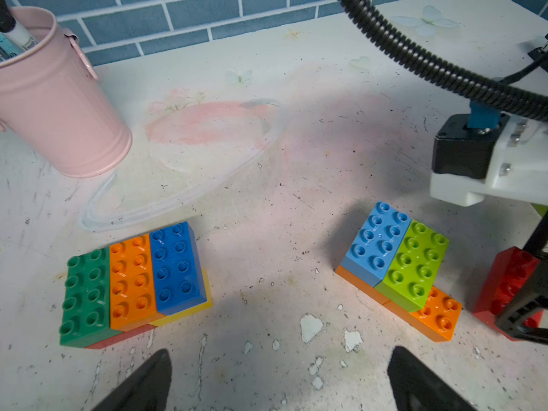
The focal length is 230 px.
[request] Robot, how far up or down in your own frame do you need to shift to line up with the pink pen cup @ (48, 107) (cm)?
[reply] The tool-frame vertical offset from the gripper line to the pink pen cup @ (48, 107) comes out to 8.0 centimetres up.
[request] Which way is the pink pen cup @ (48, 107), left or right of the gripper jaws?
[reply] For alignment with the pink pen cup @ (48, 107), the direction of travel is left.
[request] The pink pen cup @ (48, 107): how far in front of the fingers, along the direction the hand points (cm)?
[reply] Projected onto the approach axis, the distance from the fingertips to the pink pen cup @ (48, 107) comes to 16.7 centimetres.
